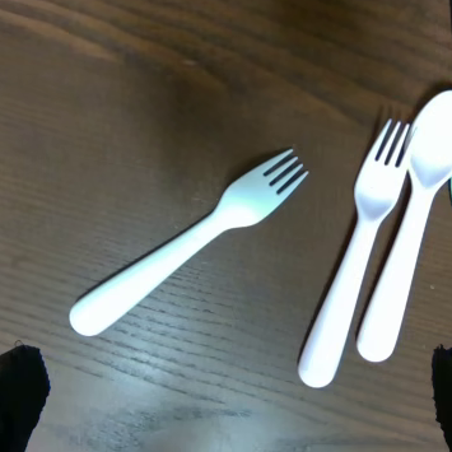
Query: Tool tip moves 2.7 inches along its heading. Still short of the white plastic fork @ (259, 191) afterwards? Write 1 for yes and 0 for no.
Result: 1
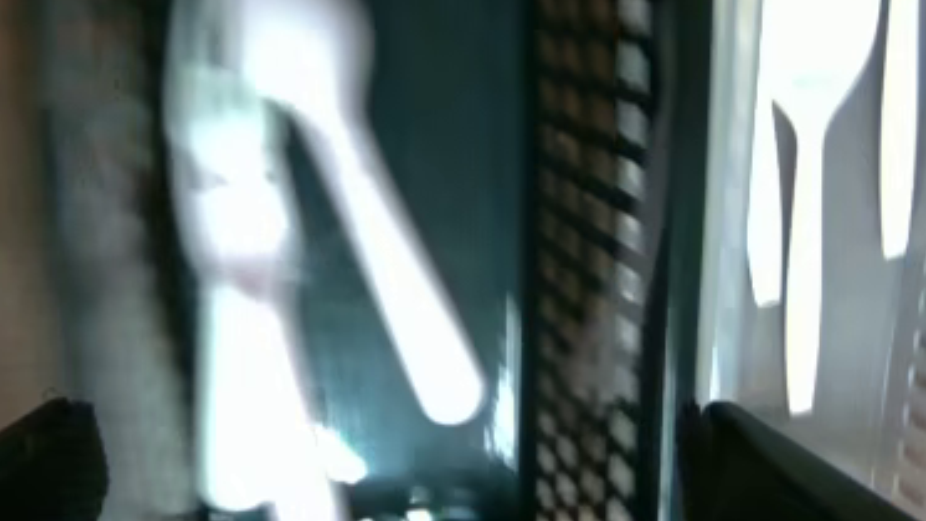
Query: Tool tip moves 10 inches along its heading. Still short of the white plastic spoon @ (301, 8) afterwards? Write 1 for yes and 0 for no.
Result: 0
